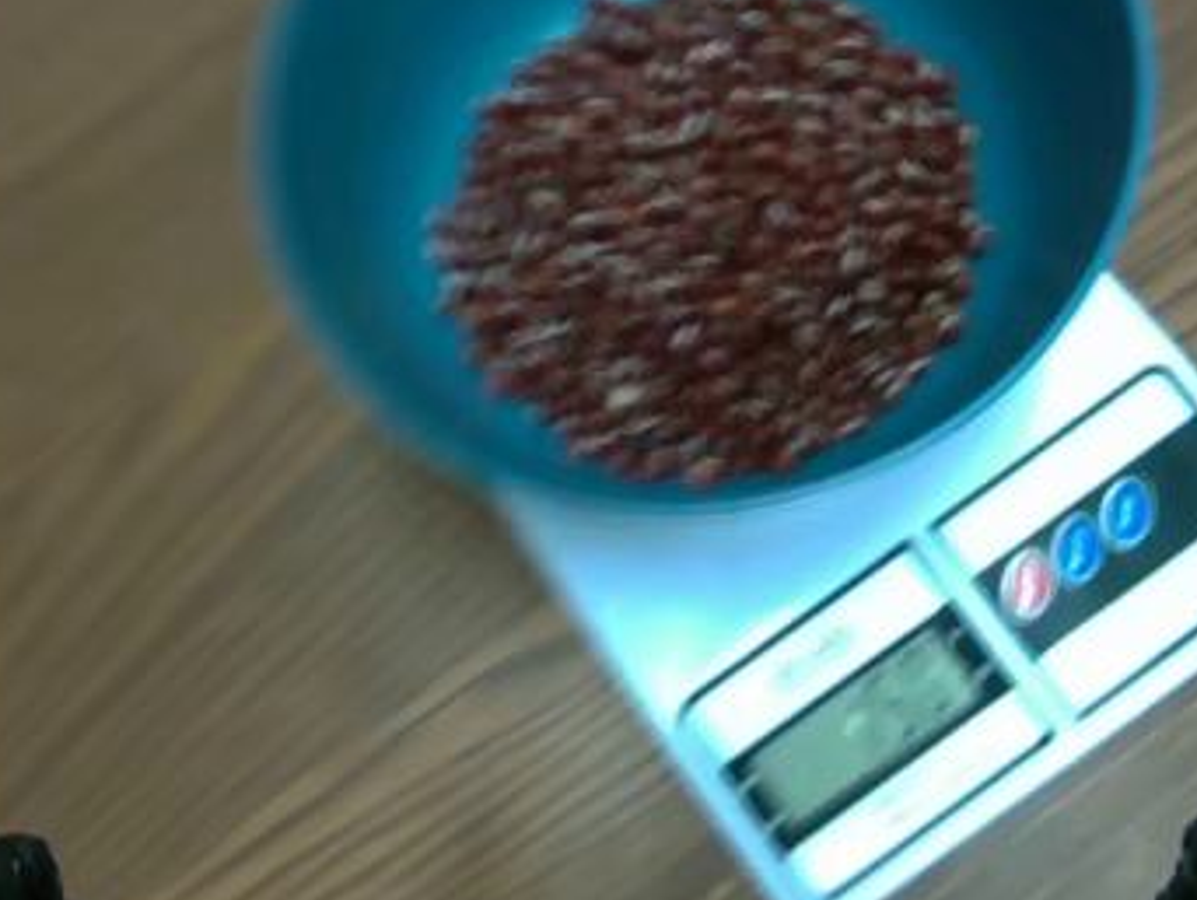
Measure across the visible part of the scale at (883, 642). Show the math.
True span: about 15.4 cm
Edge pixels: (652, 727), (1189, 359)
Span in pixels = sqrt((1189 - 652)^2 + (727 - 359)^2) = 651 px
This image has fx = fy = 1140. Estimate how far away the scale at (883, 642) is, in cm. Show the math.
Distance = focal length * true span / span in pixels = 1140 * 15.4 / 651 = 27.0 cm
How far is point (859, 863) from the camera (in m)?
0.260
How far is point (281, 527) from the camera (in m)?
0.313
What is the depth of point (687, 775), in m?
0.265
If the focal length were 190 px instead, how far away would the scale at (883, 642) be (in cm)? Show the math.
Distance = focal length * true span / span in pixels = 190 * 15.4 / 651 = 4.5 cm
